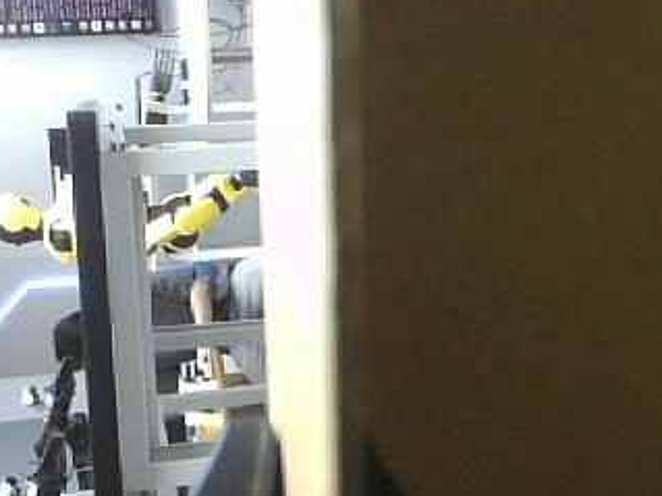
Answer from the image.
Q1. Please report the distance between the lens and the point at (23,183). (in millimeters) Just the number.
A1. 4140

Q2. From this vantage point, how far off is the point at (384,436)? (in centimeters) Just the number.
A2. 9.6

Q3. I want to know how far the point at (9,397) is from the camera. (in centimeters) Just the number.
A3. 437.1

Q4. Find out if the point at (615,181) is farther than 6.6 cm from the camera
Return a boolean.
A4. true

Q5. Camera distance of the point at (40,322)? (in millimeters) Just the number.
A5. 4319

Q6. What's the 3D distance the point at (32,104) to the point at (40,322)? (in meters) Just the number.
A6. 0.931

